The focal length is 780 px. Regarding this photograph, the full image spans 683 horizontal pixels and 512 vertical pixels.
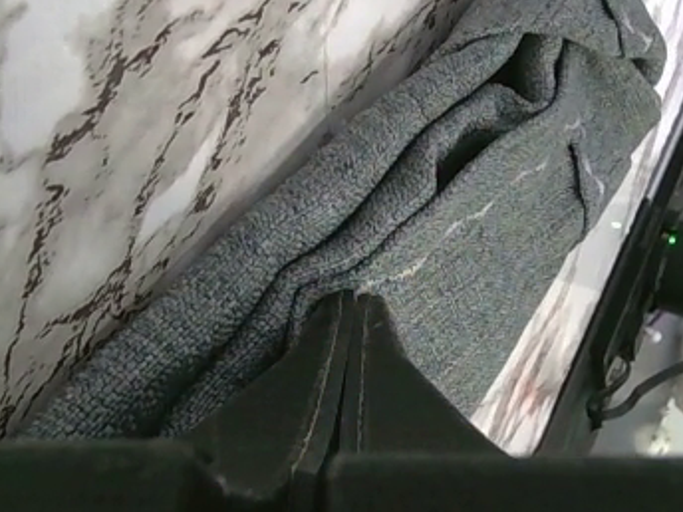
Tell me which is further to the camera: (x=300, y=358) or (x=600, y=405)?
(x=600, y=405)

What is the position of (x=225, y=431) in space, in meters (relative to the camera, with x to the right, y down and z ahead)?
(-0.012, 0.018, 0.083)

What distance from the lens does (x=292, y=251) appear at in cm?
12.7

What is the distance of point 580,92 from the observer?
0.19 meters

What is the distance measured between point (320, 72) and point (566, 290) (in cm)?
23.7

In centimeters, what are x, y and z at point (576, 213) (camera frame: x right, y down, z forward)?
(6.6, -1.2, 21.4)

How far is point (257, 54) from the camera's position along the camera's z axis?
0.12 metres

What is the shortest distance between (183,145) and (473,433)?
0.195ft

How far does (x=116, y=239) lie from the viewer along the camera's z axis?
4.23 inches

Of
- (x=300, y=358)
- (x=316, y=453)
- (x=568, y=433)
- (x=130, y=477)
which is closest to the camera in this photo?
(x=130, y=477)

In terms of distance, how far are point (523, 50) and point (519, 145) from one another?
2.2cm

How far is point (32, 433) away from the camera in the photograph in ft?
0.33

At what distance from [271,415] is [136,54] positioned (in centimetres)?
4.9

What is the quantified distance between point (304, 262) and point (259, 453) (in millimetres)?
58

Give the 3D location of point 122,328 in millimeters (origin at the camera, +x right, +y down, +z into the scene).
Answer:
(-31, 10, 114)

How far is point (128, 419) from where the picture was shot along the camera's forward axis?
106mm

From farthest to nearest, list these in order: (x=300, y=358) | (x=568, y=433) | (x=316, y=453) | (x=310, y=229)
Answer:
(x=568, y=433)
(x=310, y=229)
(x=300, y=358)
(x=316, y=453)

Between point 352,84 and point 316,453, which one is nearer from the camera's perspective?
point 316,453

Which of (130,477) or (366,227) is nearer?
(130,477)

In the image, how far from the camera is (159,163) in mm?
110

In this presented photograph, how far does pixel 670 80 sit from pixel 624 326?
0.15 meters

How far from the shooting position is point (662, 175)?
0.49 meters

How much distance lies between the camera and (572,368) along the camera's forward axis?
41.3 cm
